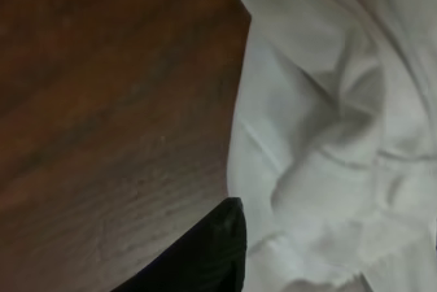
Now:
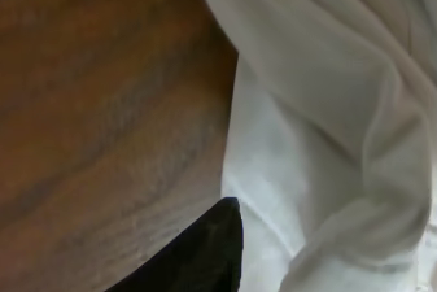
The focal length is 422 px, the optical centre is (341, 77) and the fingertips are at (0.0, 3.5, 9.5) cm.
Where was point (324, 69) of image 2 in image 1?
[312, 33]
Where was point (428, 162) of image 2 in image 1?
[384, 99]
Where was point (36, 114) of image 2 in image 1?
[95, 63]
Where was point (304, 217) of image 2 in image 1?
[293, 144]
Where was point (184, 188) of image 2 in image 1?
[204, 125]
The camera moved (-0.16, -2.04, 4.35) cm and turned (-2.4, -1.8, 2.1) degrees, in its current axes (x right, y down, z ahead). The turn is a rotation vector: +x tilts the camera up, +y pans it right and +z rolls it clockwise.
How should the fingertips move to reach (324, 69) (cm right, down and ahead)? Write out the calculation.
Same point in image 1: (312, 33)
Lens distortion: small
With the camera's turn undone = (312, 33) rotated by (2.4, 1.8, -2.1) degrees = (323, 16)
Shift in y = 16 - 69 = -53 px
Pixels from centre = 16 - 77 = -61 px
Depth = (focal length * move down - pixels from centre * move ahead) / shift = (422 * (-2.04) - (-61) * 4.35) / (-53) = (-860.88 - (-265.35)) / (-53) = -595.53 / (-53) = 11.2 cm
Right of the camera = (x - centre x) * depth / focal length = (324 - 341) * 11.2 / 422 = -0.5 cm
Down from the camera = (y - centre y) * depth / focal length = (69 - 77) * 11.2 / 422 = -0.2 cm
Offset = (right, down, depth) - fingertips = (-0.5, -0.2, 11.2) - (0.0, 3.5, 9.5) = (-0.5, -3.7, 1.7) cm
Between the fingers? no
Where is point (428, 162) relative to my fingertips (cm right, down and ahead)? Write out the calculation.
Same point in image 1: (384, 99)
Lens distortion: small
With the camera's turn undone = (384, 99) rotated by (2.4, 1.8, -2.1) degrees = (398, 80)
Shift in y = 80 - 162 = -82 px
Pixels from centre = 80 - 77 = 3 px
Depth = (focal length * move down - pixels from centre * move ahead) / shift = (422 * (-2.04) - 3 * 4.35) / (-82) = (-860.88 - 13.05) / (-82) = -873.93 / (-82) = 10.7 cm
Right of the camera = (x - centre x) * depth / focal length = (428 - 341) * 10.7 / 422 = 2.2 cm
Down from the camera = (y - centre y) * depth / focal length = (162 - 77) * 10.7 / 422 = 2.2 cm
Offset = (right, down, depth) - fingertips = (2.2, 2.2, 10.7) - (0.0, 3.5, 9.5) = (2.2, -1.3, 1.2) cm
Between the fingers? no
